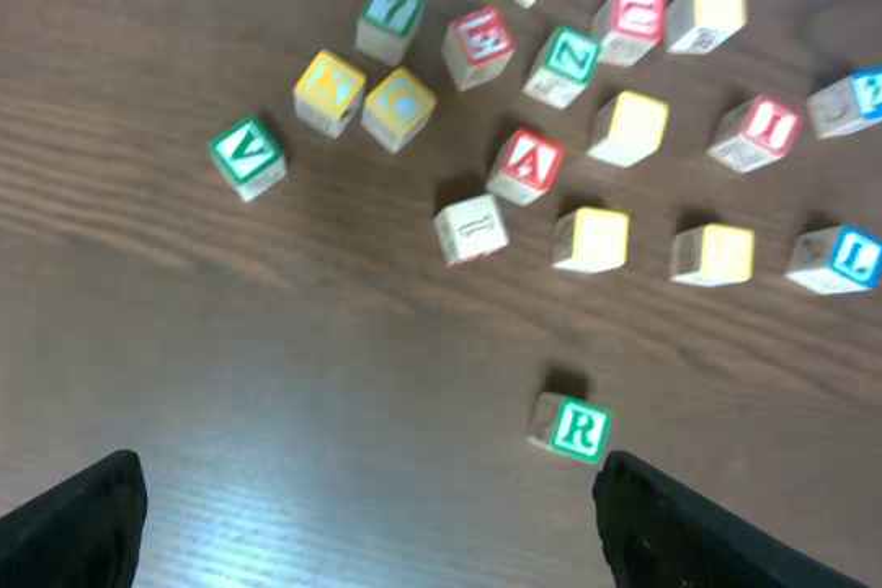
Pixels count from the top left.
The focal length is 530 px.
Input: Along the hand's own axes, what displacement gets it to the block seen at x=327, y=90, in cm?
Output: 2 left, 4 up, 24 forward
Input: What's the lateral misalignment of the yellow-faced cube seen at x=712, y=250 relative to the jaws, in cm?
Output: 20 right
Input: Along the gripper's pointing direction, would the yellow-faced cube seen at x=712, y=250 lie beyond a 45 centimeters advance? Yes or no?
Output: No.
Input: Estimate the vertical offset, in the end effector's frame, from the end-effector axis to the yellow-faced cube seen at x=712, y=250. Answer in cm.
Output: 4 down
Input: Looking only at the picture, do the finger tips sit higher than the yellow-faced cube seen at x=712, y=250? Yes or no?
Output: No.
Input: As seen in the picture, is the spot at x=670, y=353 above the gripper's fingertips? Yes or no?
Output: Yes.
